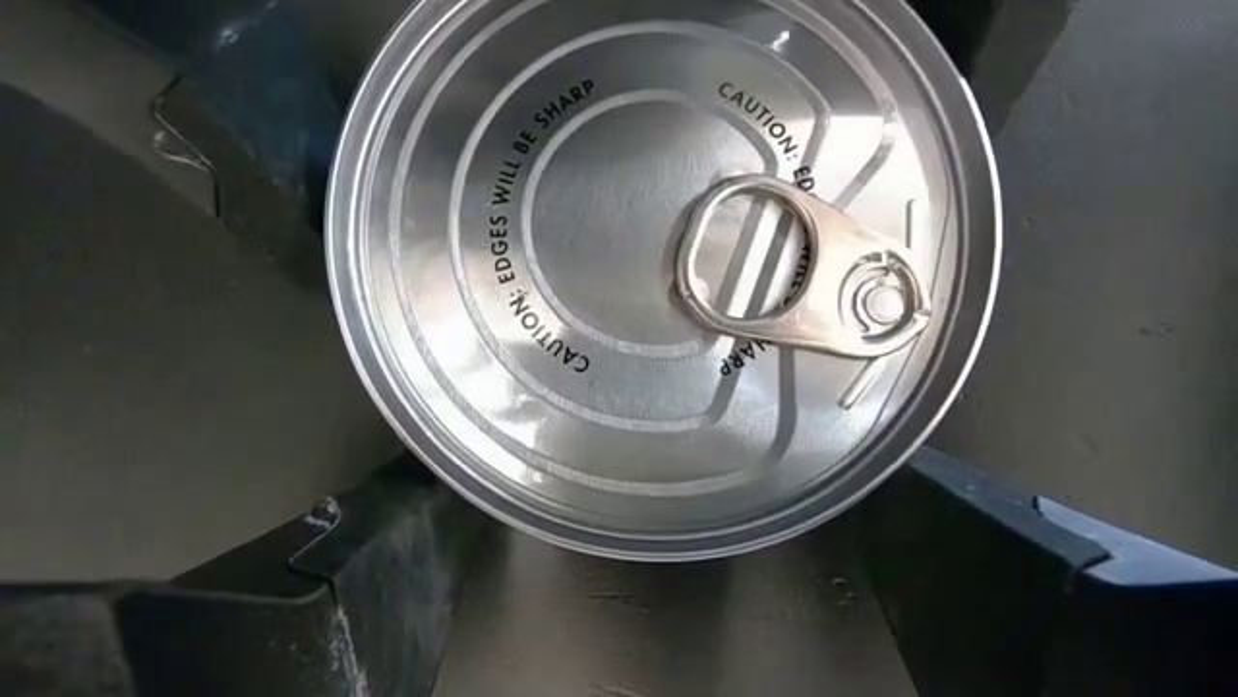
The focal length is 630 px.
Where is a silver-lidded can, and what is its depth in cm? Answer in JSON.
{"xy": [604, 370], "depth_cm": 8.5}
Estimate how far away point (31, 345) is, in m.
0.11
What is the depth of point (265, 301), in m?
0.11
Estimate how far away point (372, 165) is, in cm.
8.1
